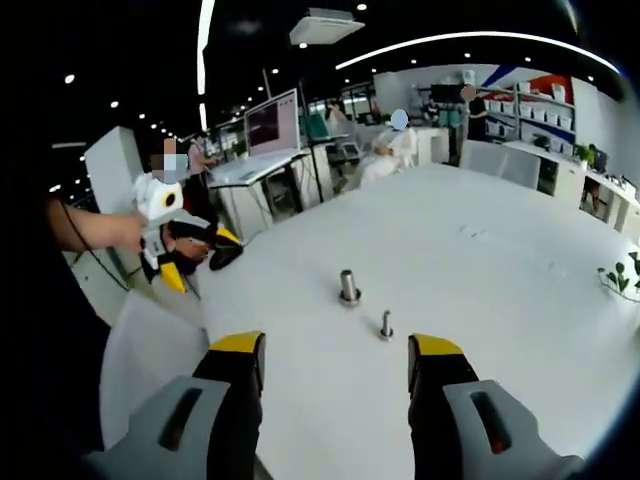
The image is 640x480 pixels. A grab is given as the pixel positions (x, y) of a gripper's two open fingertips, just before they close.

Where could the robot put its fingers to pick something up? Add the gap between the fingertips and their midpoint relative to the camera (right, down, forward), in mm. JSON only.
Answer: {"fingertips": [[328, 289], [370, 286]], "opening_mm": 66, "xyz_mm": [34, 68, 327]}

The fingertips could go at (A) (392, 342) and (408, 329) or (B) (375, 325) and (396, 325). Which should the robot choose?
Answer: B

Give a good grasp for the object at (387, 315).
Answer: [[371, 334], [400, 315]]

